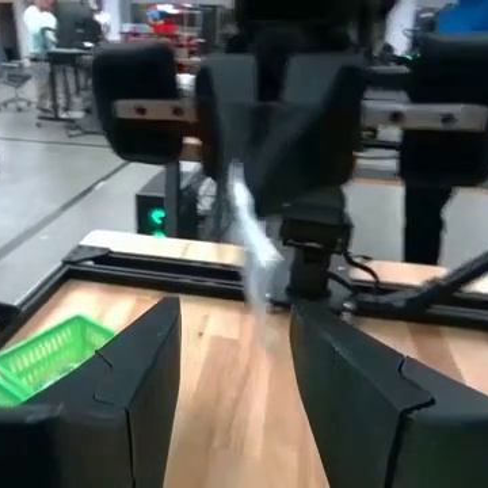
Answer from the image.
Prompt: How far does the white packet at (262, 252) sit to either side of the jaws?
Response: right: 7 millimetres

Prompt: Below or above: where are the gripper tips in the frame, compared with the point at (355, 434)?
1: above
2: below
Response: 1

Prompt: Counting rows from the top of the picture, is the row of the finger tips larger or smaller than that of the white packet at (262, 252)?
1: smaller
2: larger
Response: 2

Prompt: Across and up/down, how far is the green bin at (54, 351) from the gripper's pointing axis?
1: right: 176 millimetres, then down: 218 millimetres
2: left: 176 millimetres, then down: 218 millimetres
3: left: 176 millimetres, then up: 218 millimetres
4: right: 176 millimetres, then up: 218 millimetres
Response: 2

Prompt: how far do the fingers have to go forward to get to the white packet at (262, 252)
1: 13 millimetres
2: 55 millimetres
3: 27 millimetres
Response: 3

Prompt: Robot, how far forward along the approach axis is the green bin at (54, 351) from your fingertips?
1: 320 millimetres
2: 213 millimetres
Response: 1

